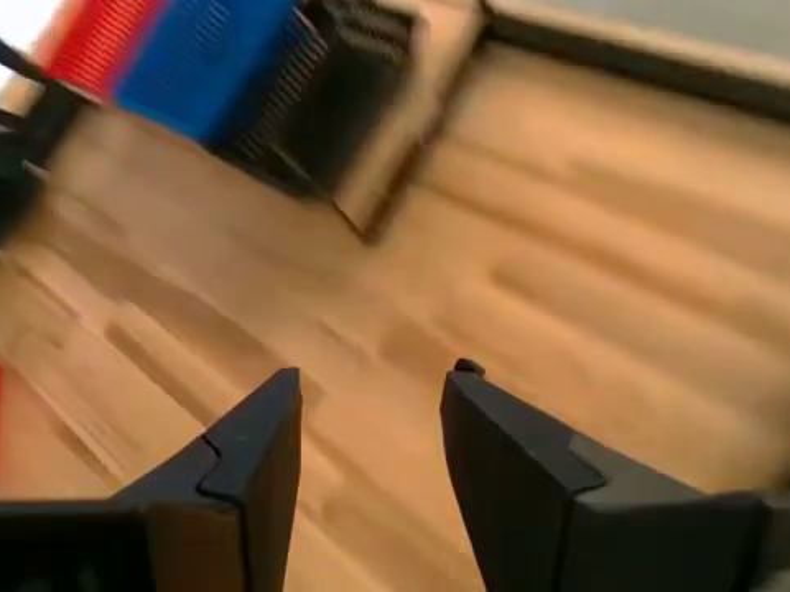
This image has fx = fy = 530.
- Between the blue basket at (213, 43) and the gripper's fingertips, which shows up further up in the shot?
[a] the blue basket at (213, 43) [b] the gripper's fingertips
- a
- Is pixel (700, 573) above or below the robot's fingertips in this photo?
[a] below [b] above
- a
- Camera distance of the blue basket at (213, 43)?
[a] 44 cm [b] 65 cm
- a
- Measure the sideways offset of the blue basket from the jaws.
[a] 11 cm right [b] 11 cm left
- b
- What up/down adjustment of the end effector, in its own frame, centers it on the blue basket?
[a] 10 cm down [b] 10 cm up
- b
